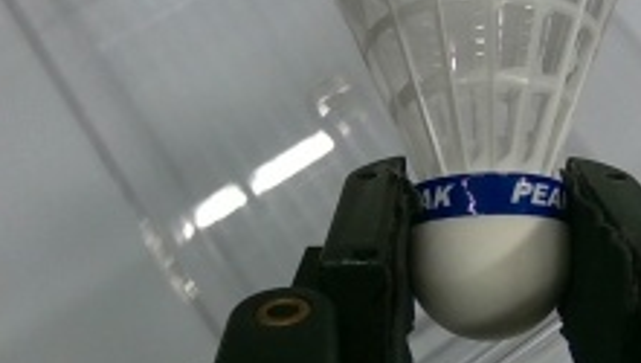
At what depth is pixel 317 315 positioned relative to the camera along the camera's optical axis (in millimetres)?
71

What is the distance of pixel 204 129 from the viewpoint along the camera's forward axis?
27.5 centimetres

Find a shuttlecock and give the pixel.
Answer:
[488,74]

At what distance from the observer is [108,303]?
0.853ft

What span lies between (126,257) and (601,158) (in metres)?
0.200

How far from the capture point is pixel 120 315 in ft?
0.848

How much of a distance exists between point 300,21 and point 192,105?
0.059m

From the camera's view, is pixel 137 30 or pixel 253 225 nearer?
pixel 253 225

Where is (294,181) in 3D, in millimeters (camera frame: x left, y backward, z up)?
(10, -265, 0)

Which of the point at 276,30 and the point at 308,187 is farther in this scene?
the point at 276,30

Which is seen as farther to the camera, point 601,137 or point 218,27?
point 218,27

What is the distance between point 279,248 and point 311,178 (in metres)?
0.031

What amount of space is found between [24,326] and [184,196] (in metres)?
0.076

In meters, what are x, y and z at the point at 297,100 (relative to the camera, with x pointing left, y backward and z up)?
(0.009, -0.275, 0.035)

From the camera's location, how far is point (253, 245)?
10.24 inches

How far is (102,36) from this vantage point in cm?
29.0

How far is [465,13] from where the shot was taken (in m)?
0.082

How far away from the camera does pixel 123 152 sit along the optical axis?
27.5cm
